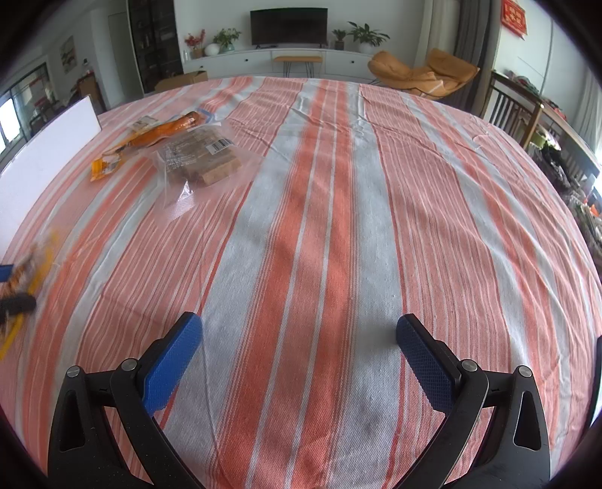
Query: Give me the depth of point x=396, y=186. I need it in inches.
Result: 6.9 inches
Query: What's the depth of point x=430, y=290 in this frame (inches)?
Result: 4.8 inches
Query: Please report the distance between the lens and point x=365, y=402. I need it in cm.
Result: 8.8 centimeters
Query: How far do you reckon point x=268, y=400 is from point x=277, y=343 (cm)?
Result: 2.9 centimeters
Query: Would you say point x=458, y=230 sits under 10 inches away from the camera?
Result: yes
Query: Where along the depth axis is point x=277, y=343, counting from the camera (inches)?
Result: 4.2 inches
